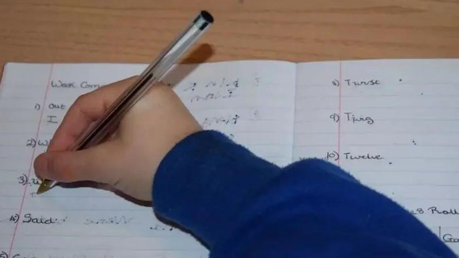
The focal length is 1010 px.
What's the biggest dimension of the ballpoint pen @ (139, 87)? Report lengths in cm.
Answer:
I'd put the ballpoint pen @ (139, 87) at 14 centimeters.
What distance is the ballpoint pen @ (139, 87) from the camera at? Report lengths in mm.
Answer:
About 564 millimeters from the camera.
